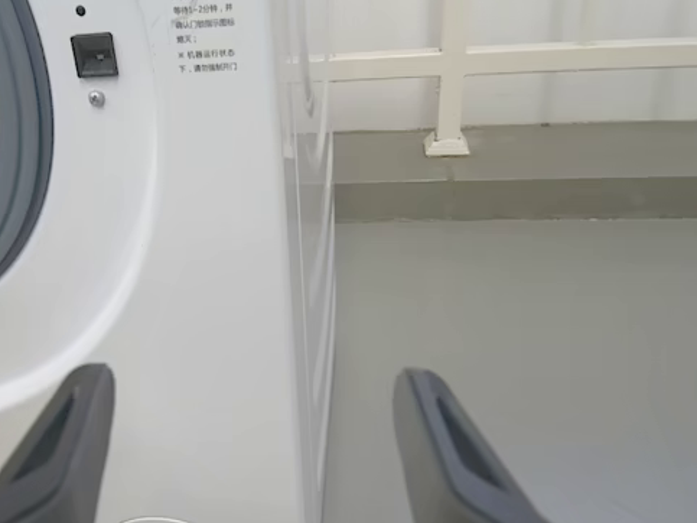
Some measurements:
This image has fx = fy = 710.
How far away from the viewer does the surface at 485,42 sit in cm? 111.2
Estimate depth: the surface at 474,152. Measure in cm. 117.5
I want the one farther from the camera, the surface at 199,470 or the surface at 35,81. surface at 199,470
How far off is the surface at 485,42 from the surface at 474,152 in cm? 16.8
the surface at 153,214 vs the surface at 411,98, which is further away surface at 411,98
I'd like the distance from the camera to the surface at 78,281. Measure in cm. 41.0
